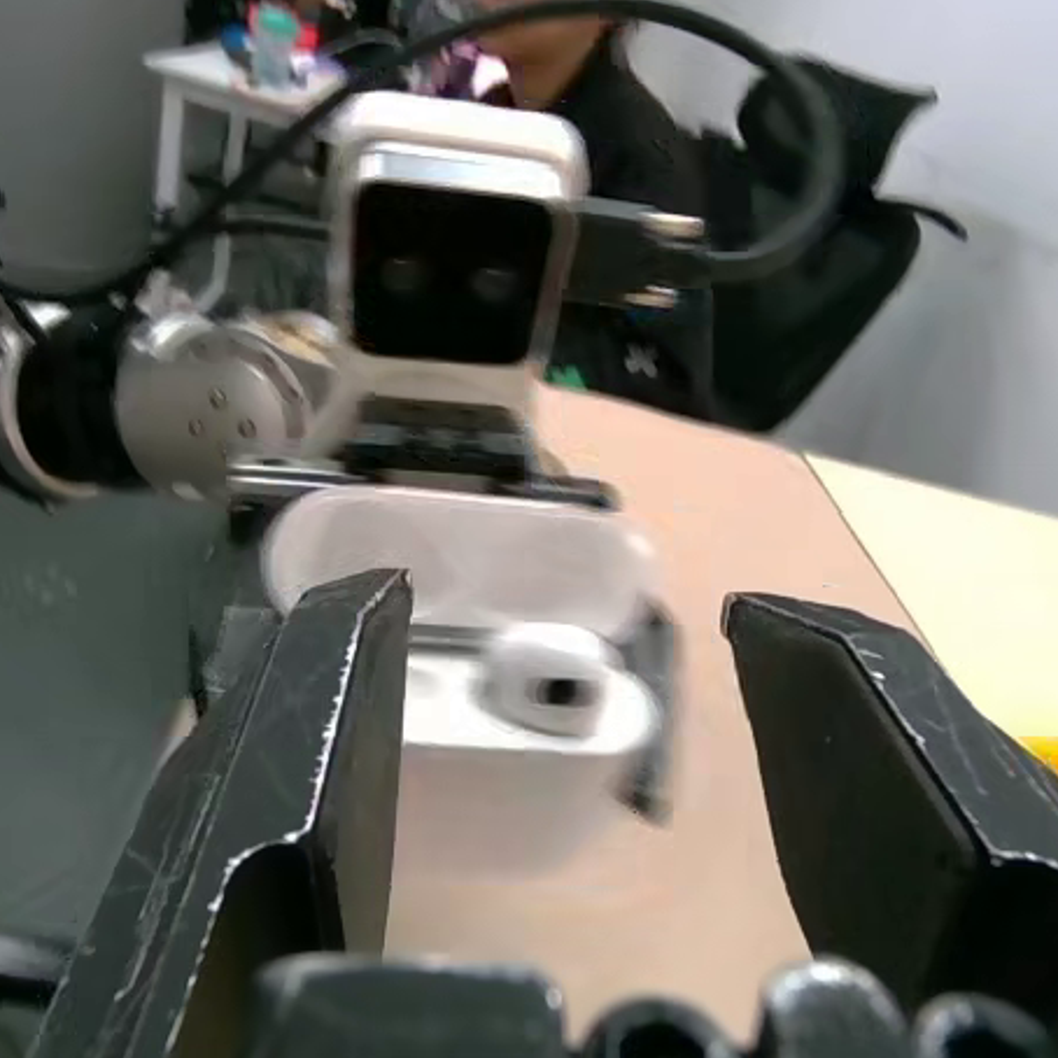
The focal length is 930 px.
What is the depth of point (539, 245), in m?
0.17
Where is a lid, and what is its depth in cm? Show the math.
Location: (495, 562)
Opposite edges: (267, 542), (650, 579)
Apparent size = sqrt((650 - 267)^2 + (579 - 542)^2) = 385 px
Actual size ≈ 5.4 cm
Distance = focal length * actual size / apparent size = 930 * 5.4 / 385 = 13.0 cm
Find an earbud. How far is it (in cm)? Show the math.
Location: (548, 672)
Opposite edges: (482, 661), (604, 691)
Apparent size = sqrt((604 - 482)^2 + (691 - 661)^2) = 126 px
Actual size ≈ 1.6 cm
Distance = focal length * actual size / apparent size = 930 * 1.6 / 126 = 11.8 cm
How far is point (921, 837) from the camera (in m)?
0.06
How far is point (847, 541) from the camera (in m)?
0.62
